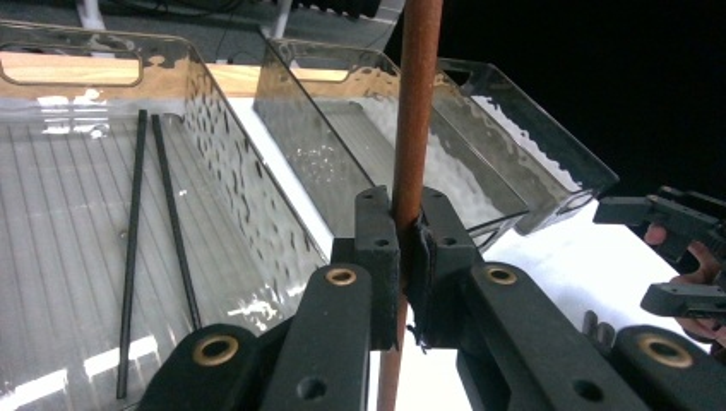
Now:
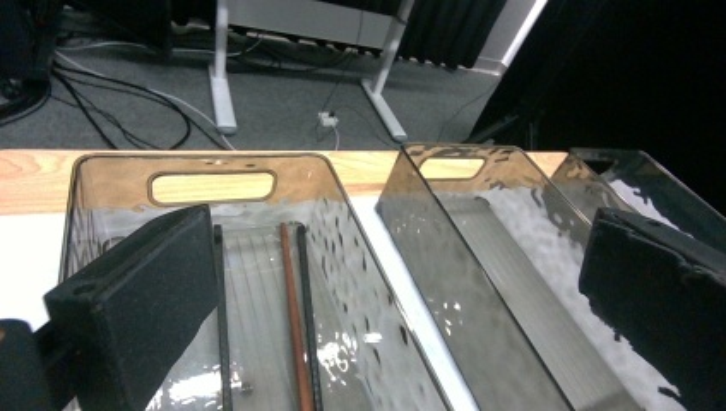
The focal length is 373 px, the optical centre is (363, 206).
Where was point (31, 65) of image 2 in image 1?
out of view
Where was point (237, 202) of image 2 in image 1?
[102, 87]
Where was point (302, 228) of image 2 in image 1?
[178, 119]
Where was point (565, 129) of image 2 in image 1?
hidden
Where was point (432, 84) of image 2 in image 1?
[335, 33]
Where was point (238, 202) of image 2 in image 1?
[104, 87]
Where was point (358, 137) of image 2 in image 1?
hidden
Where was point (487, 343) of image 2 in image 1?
[340, 189]
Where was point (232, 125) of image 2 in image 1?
hidden
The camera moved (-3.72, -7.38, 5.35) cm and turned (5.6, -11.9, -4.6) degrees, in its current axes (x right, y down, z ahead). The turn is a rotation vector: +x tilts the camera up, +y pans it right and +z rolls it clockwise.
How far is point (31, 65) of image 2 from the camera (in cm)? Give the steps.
In image 1: out of view, so can't triangulate
Estimated depth ≈ 109.9 cm
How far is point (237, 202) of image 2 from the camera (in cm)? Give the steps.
In image 1: (102, 87)
Lens distortion: small
Without the rotation = (102, 87) rotated by (-5.6, 11.9, 4.6) degrees = (216, 122)
Disparity in y = 122 - 202 = -80 px
Pixels from centre = 122 - 206 = -84 px
Depth = (focal length * move down - pixels from centre * move ahead) / disparity = (373 * (-7.38) - (-84) * 5.35) / (-80) = (-2752.74 - (-449.4)) / (-80) = -2303.34 / (-80) = 28.8 cm
